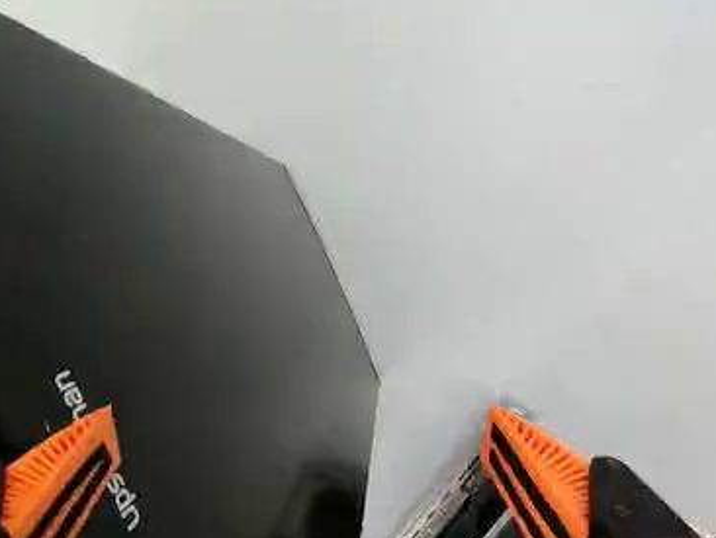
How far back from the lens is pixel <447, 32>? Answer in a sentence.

The depth is 0.847 m.

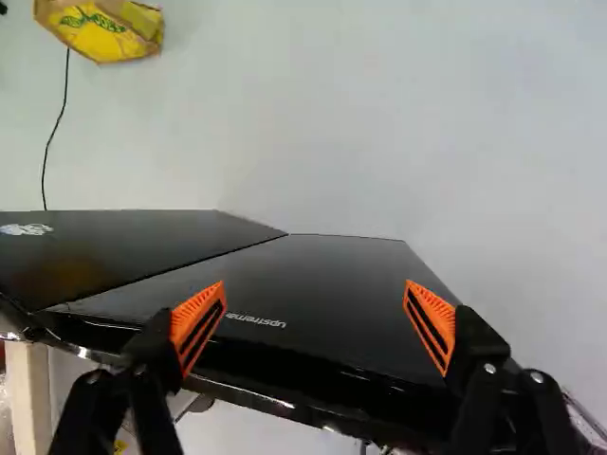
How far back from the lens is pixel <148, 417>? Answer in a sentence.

The depth is 0.084 m.

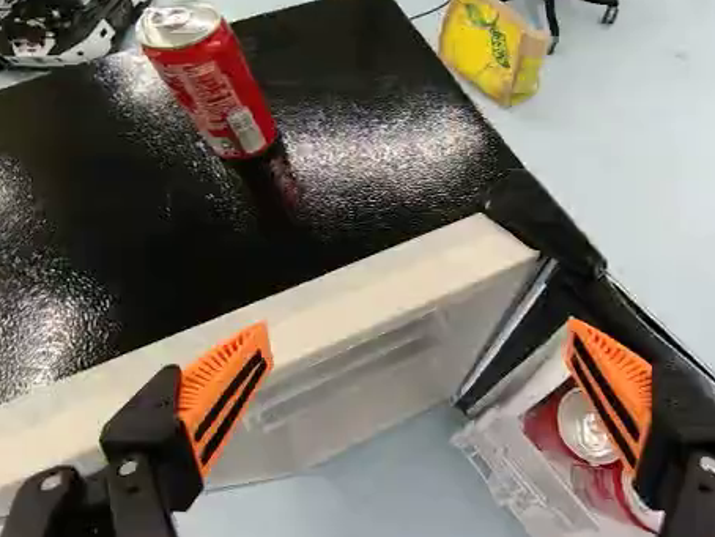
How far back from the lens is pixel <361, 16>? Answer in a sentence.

The depth is 0.414 m.

